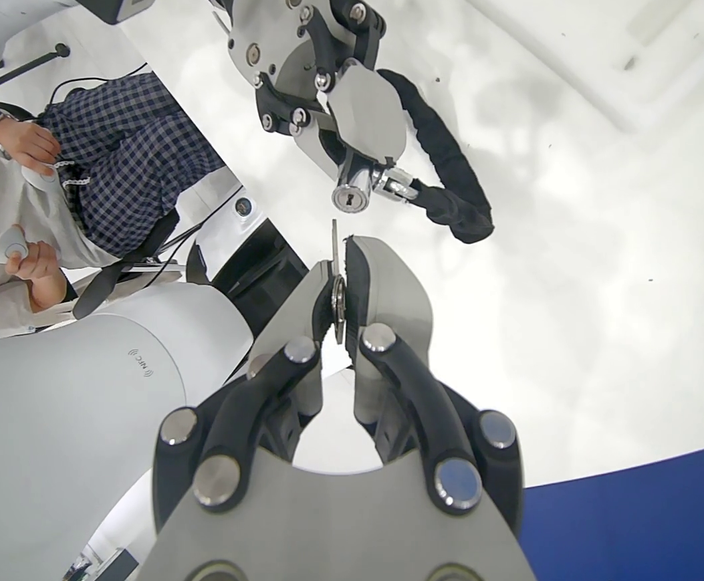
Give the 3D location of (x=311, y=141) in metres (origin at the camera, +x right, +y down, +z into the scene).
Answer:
(-0.025, -0.085, 0.176)

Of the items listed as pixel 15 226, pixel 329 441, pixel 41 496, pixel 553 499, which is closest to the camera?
pixel 41 496

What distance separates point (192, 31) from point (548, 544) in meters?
1.45

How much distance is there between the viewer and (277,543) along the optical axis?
0.05 m

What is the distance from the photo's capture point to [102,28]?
1142 millimetres

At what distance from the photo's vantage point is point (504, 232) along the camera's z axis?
14.15 inches

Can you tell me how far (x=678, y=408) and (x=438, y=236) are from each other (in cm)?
35.6

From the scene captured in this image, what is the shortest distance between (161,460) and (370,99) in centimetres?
15.8

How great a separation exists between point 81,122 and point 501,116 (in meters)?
0.82

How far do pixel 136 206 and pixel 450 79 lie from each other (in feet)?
2.32

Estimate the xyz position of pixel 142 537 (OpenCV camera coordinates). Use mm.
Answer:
(-2235, 2639, 3368)

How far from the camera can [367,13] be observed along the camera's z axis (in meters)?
0.14

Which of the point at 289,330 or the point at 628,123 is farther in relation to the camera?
the point at 628,123

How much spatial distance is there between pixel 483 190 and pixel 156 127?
2.149 ft

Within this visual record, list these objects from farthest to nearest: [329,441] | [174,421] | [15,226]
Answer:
[329,441]
[15,226]
[174,421]

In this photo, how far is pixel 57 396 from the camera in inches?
11.24

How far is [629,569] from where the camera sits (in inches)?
28.42

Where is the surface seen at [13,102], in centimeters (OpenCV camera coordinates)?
(-182.8, -99.7, 146.6)

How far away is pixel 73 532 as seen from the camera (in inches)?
10.04

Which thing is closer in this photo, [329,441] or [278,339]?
[278,339]

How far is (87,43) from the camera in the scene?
3.921 ft

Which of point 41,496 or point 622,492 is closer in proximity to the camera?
point 41,496

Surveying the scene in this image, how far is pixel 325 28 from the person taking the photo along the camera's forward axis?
141mm
